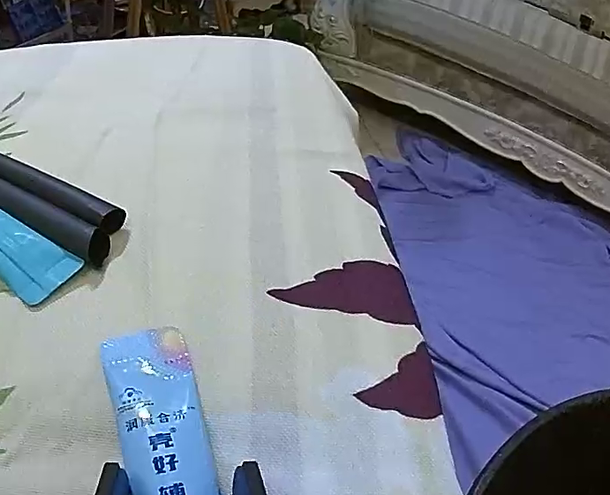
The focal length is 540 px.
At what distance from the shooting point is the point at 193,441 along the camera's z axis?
11.8 cm

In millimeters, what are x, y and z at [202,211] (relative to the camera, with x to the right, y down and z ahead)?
(-38, -14, 200)

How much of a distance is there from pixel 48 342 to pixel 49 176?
0.08m

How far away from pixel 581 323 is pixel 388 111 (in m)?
0.93

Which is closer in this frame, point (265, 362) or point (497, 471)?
point (265, 362)

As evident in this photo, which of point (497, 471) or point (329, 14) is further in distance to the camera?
point (329, 14)

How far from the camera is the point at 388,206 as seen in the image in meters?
1.33

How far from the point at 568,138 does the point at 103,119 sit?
144.9 centimetres

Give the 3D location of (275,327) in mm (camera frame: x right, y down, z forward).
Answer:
(-8, 24, 159)

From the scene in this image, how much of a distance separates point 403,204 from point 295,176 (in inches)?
45.40

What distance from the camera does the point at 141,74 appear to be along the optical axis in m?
0.30

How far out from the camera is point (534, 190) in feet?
4.95

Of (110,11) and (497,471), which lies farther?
(110,11)

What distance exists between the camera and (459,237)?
1.28 meters

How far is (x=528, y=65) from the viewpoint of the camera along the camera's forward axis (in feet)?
4.40

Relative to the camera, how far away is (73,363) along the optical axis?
0.14 metres

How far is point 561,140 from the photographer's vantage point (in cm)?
141.1
